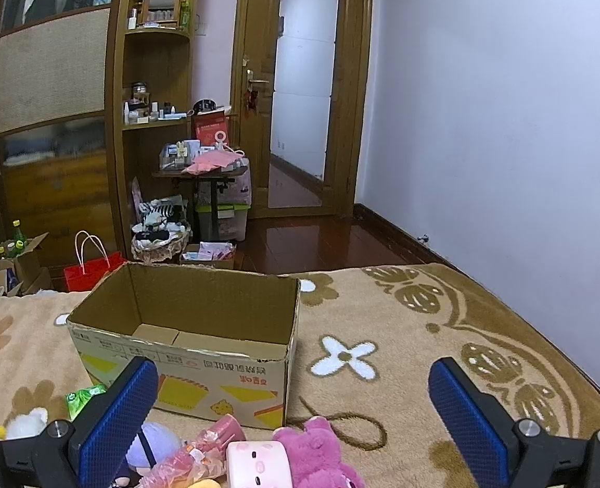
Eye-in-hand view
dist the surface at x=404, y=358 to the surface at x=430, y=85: 1.662 meters.
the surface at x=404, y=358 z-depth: 0.400 meters.
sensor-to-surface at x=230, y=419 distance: 0.268 meters.
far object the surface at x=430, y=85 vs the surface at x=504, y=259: The surface at x=430, y=85.
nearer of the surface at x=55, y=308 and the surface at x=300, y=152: The surface at x=55, y=308.
